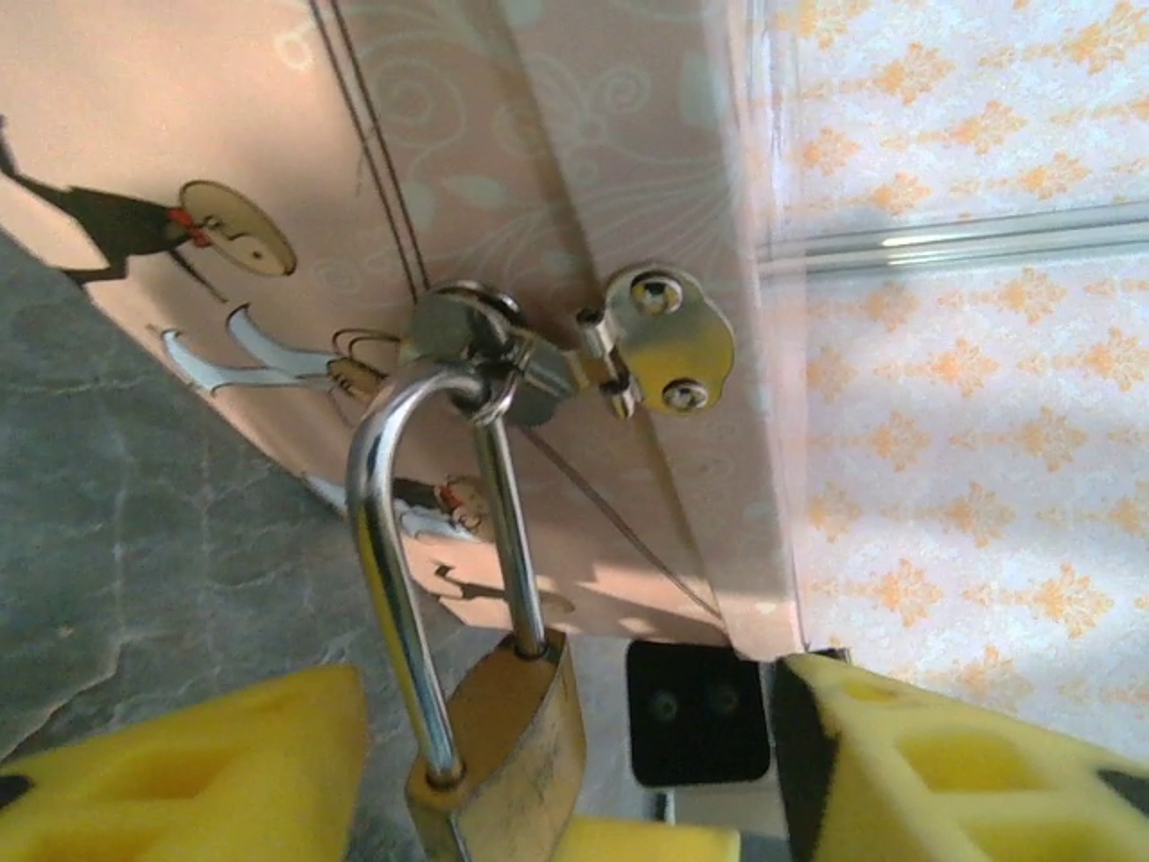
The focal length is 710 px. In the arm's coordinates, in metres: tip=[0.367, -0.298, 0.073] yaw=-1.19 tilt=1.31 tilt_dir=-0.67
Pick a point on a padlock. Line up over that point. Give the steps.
Padlock: pixel (507, 744)
Where the gripper would land: (529, 690)
Offset right in the picture ≈ -0.007 m
Offset up in the picture ≈ -0.005 m
Picture right, in the arm's axes = (cos(yaw), sin(yaw)) = (cos(-1.19), sin(-1.19)) = (0.372, -0.928)
Picture up, in the arm's axes = (-sin(yaw), cos(yaw)) = (0.928, 0.372)
Move = offset right · picture right + offset up · picture up = -0.007 · (0.372, -0.928) + (-0.005) · (0.928, 0.372) = (-0.007, 0.005) m
Goal = tip + move = (0.367, -0.298) + (-0.007, 0.005) = (0.360, -0.293) m
Distance to move = √((-0.007)² + 0.005²) = 0.009 m
Lined up before the move (within 0.02 m)? 0.009 < 0.02, so yes
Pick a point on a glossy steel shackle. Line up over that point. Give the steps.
Glossy steel shackle: pixel (381, 541)
Where the gripper would land: (529, 690)
Offset right in the picture ≈ -0.030 m
Offset up in the picture ≈ 0.023 m
Picture right, in the arm's axes = (cos(yaw), sin(yaw)) = (cos(-1.19), sin(-1.19)) = (0.372, -0.928)
Picture up, in the arm's axes = (-sin(yaw), cos(yaw)) = (0.928, 0.372)
Move = offset right · picture right + offset up · picture up = -0.030 · (0.372, -0.928) + 0.023 · (0.928, 0.372) = (0.010, 0.036) m
Goal = tip + move = (0.367, -0.298) + (0.010, 0.036) = (0.377, -0.262) m
Distance to move = √(0.010² + 0.036²) = 0.037 m
Lined up before the move (within 0.02 m)? 0.037 ≥ 0.02, so no
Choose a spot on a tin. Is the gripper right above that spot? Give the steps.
Tin: pixel (593, 200)
Where the gripper would land: (529, 690)
Offset right in the picture ≈ -0.030 m (measured in the arm's xy plane; from this camera angle, the point appears right of the landing spot)
Offset up in the picture ≈ 0.053 m
Picture right, in the arm's axes = (cos(yaw), sin(yaw)) = (cos(-1.19), sin(-1.19)) = (0.372, -0.928)
Picture up, in the arm's axes = (-sin(yaw), cos(yaw)) = (0.928, 0.372)
Move = offset right · picture right + offset up · picture up = -0.030 · (0.372, -0.928) + 0.053 · (0.928, 0.372) = (0.038, 0.048) m
Goal = tip + move = (0.367, -0.298) + (0.038, 0.048) = (0.405, -0.250) m
Distance to move = √(0.038² + 0.048²) = 0.061 m
Lined up (within 0.02 m)? 0.061 ≥ 0.02, so no
